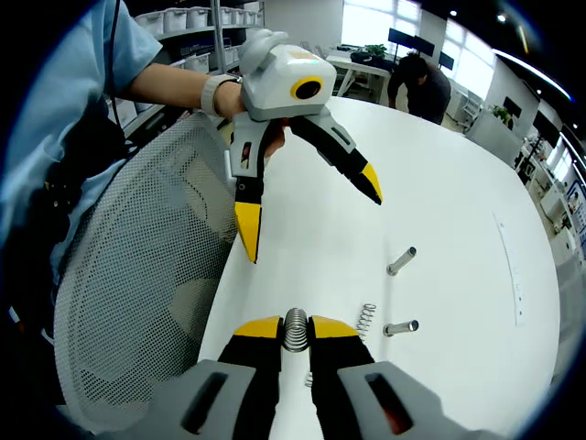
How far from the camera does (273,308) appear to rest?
21.2cm

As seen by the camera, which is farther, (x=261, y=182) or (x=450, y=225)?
(x=450, y=225)

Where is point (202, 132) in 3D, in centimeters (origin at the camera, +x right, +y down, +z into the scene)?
(-13.2, -13.3, 22.6)

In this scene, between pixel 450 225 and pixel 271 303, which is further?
pixel 450 225

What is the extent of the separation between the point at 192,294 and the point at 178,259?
57 mm

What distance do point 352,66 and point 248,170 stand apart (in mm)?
2030

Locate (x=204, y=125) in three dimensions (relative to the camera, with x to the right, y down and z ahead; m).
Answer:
(-0.130, -0.143, 0.223)

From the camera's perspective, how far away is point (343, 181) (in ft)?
1.071

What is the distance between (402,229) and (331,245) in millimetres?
122

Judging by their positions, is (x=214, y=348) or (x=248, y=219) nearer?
(x=248, y=219)

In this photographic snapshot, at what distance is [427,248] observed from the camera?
255 millimetres

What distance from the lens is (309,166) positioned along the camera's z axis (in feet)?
1.143

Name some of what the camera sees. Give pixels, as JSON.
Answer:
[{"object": "mesh chair", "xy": [137, 275]}]

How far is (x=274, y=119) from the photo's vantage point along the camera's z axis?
0.167 metres

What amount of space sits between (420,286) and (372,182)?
0.533ft

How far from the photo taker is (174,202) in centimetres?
22.5

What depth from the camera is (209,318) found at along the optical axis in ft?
0.660

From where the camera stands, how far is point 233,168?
5.82 inches
